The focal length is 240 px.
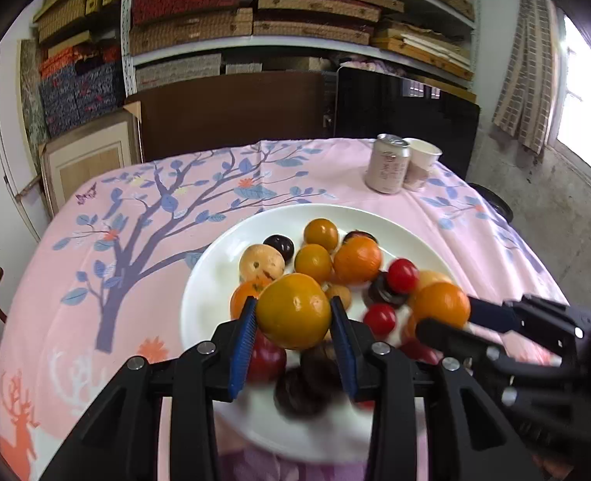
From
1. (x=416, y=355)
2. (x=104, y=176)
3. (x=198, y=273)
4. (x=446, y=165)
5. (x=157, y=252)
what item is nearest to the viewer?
(x=416, y=355)

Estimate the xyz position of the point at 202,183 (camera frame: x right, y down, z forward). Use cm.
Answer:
(-15.5, -9.6, 36.9)

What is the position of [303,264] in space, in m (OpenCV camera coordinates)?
(0.007, 0.022, 0.214)

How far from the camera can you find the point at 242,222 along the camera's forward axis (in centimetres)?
24.7

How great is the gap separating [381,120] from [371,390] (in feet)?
3.762

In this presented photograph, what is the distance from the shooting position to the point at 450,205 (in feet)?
1.188

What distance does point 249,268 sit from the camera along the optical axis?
0.665ft

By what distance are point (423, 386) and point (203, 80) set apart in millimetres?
1108

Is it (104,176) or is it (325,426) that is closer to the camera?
(325,426)

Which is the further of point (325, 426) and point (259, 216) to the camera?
point (259, 216)

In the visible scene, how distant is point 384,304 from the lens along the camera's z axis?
0.185 meters

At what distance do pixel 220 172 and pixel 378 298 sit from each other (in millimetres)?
331

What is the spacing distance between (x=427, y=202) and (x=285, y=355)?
1.173ft

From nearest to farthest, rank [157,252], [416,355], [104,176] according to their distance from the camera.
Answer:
1. [416,355]
2. [157,252]
3. [104,176]

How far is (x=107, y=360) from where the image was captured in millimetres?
150

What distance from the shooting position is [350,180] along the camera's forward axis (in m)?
0.403

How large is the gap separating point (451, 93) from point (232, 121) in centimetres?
119.1

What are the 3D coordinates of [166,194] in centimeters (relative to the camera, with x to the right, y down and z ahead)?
(-20.8, -7.5, 34.3)

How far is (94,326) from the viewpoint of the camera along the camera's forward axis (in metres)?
0.171

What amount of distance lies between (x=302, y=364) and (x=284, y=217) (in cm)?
17.1

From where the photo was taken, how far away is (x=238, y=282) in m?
0.220

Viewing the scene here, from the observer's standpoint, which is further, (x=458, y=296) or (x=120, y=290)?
(x=120, y=290)

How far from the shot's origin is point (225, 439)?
0.407 ft
